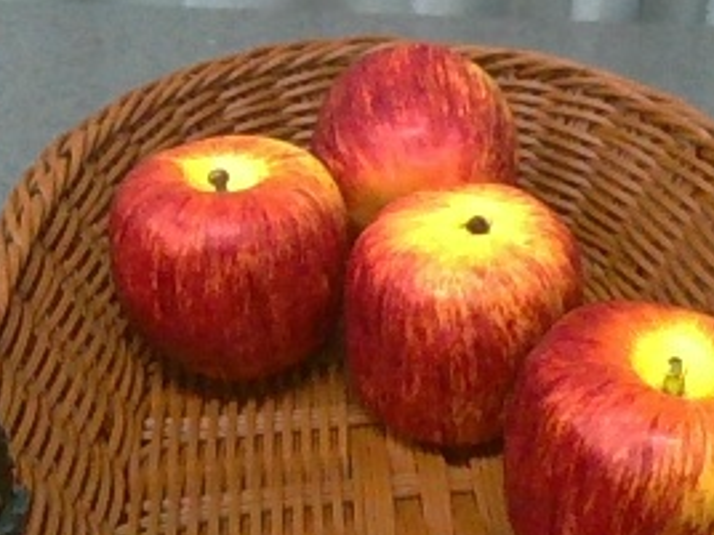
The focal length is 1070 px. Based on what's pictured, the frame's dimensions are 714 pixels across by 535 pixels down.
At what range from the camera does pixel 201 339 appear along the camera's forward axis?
0.295 m

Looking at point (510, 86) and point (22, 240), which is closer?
point (22, 240)

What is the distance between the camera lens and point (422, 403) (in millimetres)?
286

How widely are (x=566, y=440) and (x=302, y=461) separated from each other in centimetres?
9.5

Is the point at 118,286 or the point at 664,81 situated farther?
the point at 664,81

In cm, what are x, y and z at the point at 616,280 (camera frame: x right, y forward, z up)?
(9.0, 37.1, -0.4)

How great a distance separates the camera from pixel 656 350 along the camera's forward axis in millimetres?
240

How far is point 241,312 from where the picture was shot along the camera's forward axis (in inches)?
11.39

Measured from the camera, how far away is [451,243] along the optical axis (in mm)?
284

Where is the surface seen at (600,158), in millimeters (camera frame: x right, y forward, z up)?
(88, 386, 40)

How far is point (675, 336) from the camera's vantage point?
24.2cm

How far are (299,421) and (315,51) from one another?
0.524 feet

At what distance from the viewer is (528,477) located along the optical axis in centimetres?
24.0

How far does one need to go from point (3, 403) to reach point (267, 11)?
0.435 metres

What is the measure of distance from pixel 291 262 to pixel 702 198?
146mm

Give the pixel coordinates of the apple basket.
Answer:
[27, 275]

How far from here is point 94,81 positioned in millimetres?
543
